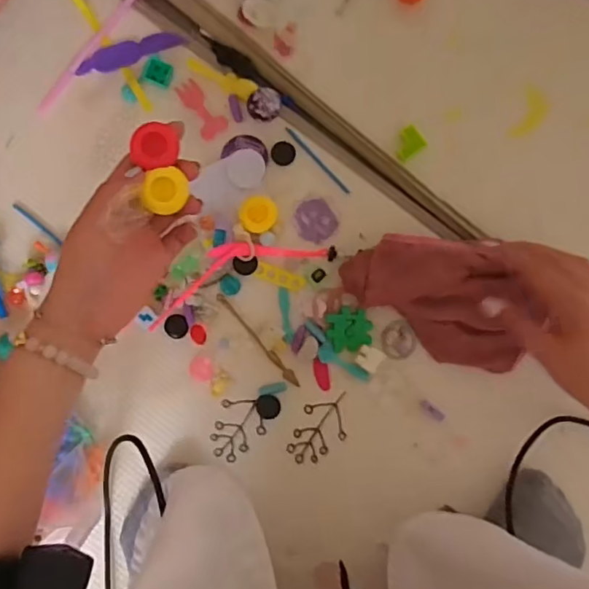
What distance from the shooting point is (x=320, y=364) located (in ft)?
1.638

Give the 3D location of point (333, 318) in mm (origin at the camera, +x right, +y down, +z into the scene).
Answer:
(32, 20, 490)

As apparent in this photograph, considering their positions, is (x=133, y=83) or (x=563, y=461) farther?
(x=563, y=461)

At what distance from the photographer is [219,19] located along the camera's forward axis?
484 mm

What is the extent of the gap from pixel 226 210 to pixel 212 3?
183 millimetres

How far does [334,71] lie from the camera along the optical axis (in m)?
0.497

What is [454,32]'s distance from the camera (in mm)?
483

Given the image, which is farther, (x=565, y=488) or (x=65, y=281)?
(x=565, y=488)

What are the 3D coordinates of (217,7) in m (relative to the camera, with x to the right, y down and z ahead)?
(-0.068, -0.253, 0.482)

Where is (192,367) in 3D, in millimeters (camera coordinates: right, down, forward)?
(-91, 63, 494)

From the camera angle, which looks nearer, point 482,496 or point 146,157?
point 146,157

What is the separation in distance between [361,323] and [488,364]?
4.46 inches

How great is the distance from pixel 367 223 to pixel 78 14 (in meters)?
0.314

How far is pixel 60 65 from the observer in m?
0.473

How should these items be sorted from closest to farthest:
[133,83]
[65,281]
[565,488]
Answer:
[65,281]
[133,83]
[565,488]

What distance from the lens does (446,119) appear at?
51.1 centimetres

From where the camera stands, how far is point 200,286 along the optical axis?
0.492 metres

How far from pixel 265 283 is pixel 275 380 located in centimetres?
8.5

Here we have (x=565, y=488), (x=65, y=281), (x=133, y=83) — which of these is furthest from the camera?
(x=565, y=488)

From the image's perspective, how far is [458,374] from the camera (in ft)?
1.652

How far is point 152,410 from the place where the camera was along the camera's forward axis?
0.500 m

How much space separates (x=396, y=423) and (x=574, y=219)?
0.242 metres

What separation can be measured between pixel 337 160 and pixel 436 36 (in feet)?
0.442
